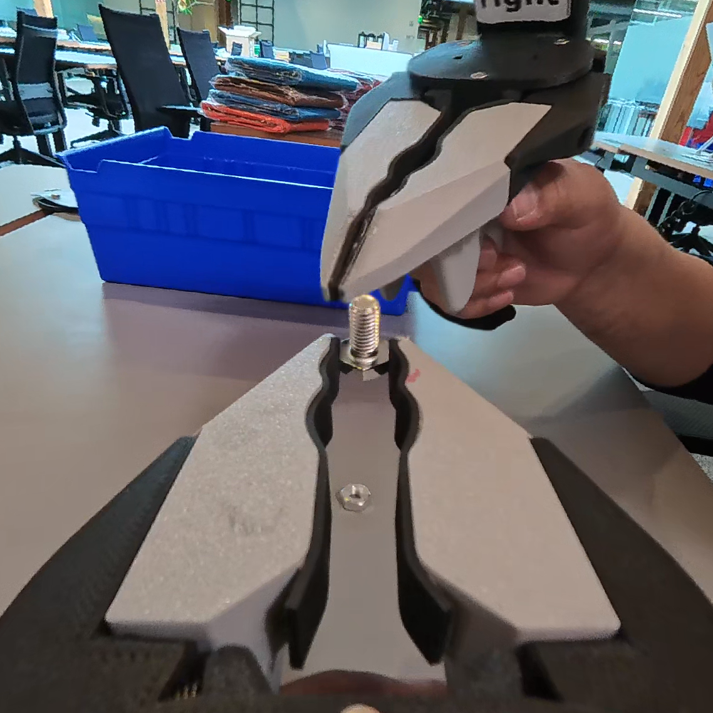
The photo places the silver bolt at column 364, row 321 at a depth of 0.131 meters.
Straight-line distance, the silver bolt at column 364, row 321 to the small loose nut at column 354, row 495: 0.143 meters.
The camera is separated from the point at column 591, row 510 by 0.078 meters.
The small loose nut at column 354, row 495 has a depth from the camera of 0.250 meters.
